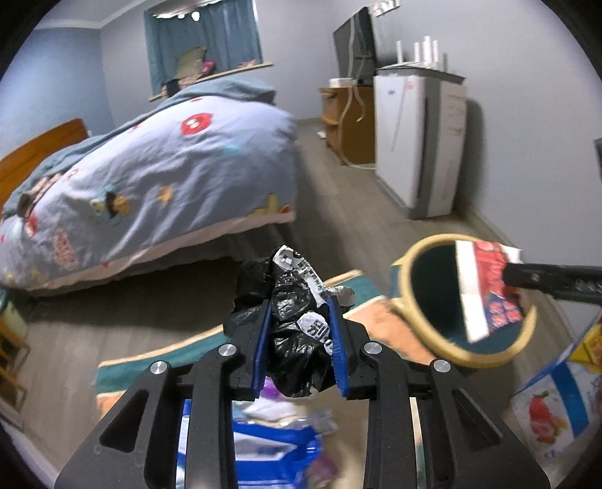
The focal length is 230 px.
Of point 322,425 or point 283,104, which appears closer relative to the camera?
point 322,425

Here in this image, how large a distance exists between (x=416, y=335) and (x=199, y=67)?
344.6 cm

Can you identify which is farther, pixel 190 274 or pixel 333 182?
pixel 333 182

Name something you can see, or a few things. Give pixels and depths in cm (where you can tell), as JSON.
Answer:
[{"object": "crumpled black plastic bag", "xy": [294, 338], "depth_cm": 10.3}, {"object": "white appliance", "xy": [418, 138], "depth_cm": 66.1}, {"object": "bed", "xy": [150, 180], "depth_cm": 42.1}, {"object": "cup", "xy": [485, 285], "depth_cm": 14.9}, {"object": "bin", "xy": [414, 256], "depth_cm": 34.7}, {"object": "blue wipes packet", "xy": [271, 447]}]

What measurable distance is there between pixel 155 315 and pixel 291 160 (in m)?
0.633

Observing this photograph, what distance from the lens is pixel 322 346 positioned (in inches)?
3.99

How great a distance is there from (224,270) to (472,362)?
0.737 m

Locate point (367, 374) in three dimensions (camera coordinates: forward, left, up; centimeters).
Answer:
(6.8, -2.2, -4.2)

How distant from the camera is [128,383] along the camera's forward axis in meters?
0.239

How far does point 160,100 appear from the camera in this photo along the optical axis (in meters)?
2.095

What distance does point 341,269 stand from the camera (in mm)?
710

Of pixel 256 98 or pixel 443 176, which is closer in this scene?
pixel 256 98

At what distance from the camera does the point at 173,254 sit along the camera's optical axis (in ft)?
1.783

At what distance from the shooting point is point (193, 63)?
207.4cm

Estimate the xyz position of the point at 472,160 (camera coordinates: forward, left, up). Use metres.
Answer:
(0.693, -0.688, 0.353)

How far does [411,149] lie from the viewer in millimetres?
716

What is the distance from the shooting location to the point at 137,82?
6.065ft

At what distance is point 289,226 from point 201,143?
30.6 centimetres
